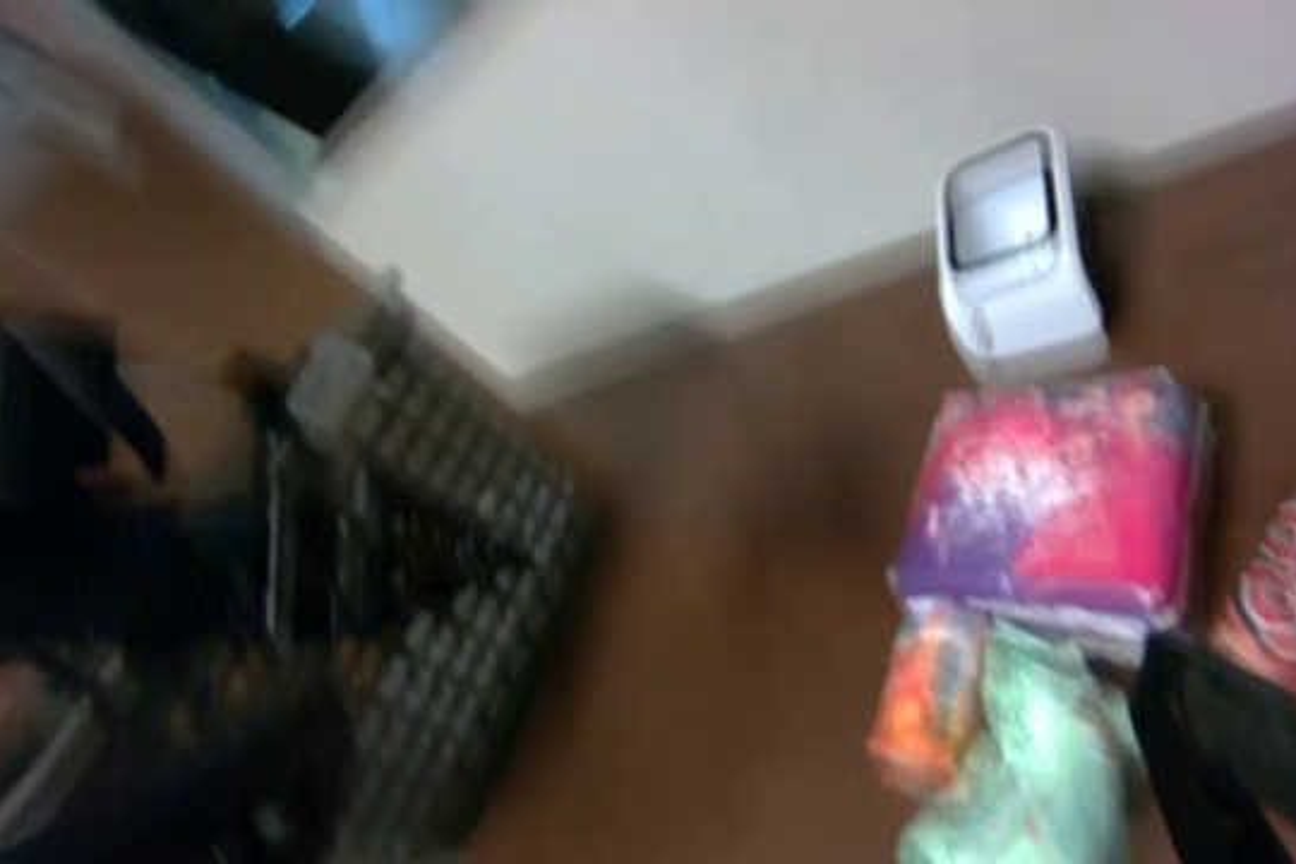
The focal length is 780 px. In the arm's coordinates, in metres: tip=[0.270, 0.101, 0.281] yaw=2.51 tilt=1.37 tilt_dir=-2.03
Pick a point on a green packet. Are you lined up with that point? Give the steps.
Green packet: at (1033, 807)
Where the gripper would land if it went straight down: below the picture
Error right in the picture ≈ -0.046 m
Error up in the picture ≈ 0.090 m
Picture right, in the arm's axes = (cos(yaw), sin(yaw)) = (cos(2.51), sin(2.51)) = (-0.807, 0.590)
Picture up, in the arm's axes = (-sin(yaw), cos(yaw)) = (-0.590, -0.807)
Move = error right * picture right + error up * picture up = -0.046 * (-0.807, 0.590) + 0.090 * (-0.590, -0.807) = (-0.016, -0.100) m
Goal = tip + move = (0.270, 0.101) + (-0.016, -0.100) = (0.254, 0.001) m
Distance to move = sqrt((-0.016)^2 + (-0.100)^2) = 0.101 m
Lined up (within 0.02 m)? 0.101 >= 0.02, so no
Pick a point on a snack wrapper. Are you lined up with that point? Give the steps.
Snack wrapper: at (1054, 500)
Where the gripper would land if it went straight down: below the picture
Error right in the picture ≈ 0.015 m
Error up in the picture ≈ 0.198 m
Picture right, in the arm's axes = (cos(yaw), sin(yaw)) = (cos(2.51), sin(2.51)) = (-0.807, 0.590)
Picture up, in the arm's axes = (-sin(yaw), cos(yaw)) = (-0.590, -0.807)
Move = error right * picture right + error up * picture up = 0.015 * (-0.807, 0.590) + 0.198 * (-0.590, -0.807) = (-0.129, -0.151) m
Goal = tip + move = (0.270, 0.101) + (-0.129, -0.151) = (0.141, -0.050) m
Distance to move = sqrt((-0.129)^2 + (-0.151)^2) = 0.199 m
Lined up (within 0.02 m)? 0.199 >= 0.02, so no
